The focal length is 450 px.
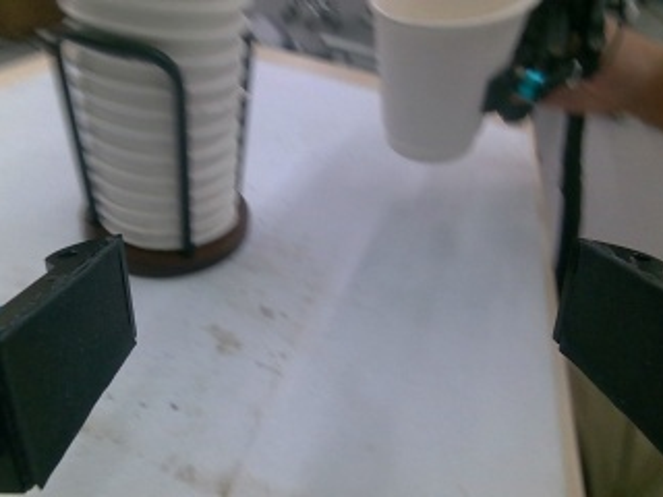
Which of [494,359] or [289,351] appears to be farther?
[494,359]

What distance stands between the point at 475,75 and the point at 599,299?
0.626ft

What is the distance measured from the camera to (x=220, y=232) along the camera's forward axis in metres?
0.280

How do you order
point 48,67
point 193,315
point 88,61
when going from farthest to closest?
point 48,67, point 193,315, point 88,61

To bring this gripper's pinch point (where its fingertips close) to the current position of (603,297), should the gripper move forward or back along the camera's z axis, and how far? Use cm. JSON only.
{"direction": "back", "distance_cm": 2.6}

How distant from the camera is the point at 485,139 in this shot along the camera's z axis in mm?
494

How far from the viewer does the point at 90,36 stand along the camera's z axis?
190 mm

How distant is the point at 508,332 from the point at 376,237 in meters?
0.108

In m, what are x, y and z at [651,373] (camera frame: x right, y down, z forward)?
(0.053, 0.021, 0.077)

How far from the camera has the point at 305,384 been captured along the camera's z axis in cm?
22.6

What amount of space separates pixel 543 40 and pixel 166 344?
271mm

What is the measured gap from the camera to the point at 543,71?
0.261m

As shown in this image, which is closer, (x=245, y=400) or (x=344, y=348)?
(x=245, y=400)

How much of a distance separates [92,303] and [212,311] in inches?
7.11

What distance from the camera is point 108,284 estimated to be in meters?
0.080

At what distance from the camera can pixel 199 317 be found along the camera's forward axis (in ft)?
0.805

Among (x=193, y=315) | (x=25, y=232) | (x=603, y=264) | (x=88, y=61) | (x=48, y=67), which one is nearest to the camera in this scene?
(x=603, y=264)

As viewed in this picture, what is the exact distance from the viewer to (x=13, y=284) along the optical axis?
23.9cm

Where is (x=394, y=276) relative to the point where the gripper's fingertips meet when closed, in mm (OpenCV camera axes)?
(39, 11, 187)

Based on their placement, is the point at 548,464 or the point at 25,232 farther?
the point at 25,232

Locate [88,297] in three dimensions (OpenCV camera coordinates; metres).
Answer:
(-0.041, 0.008, 0.073)

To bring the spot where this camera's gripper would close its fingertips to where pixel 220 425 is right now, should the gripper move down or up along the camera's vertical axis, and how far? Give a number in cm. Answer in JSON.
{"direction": "down", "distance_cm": 7.4}

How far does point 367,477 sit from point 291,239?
0.161 meters

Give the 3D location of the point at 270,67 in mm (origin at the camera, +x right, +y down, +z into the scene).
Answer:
(-77, -226, 557)

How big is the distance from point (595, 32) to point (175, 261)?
0.279m

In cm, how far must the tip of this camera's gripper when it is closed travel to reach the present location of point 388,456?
13.0

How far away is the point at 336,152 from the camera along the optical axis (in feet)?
1.362
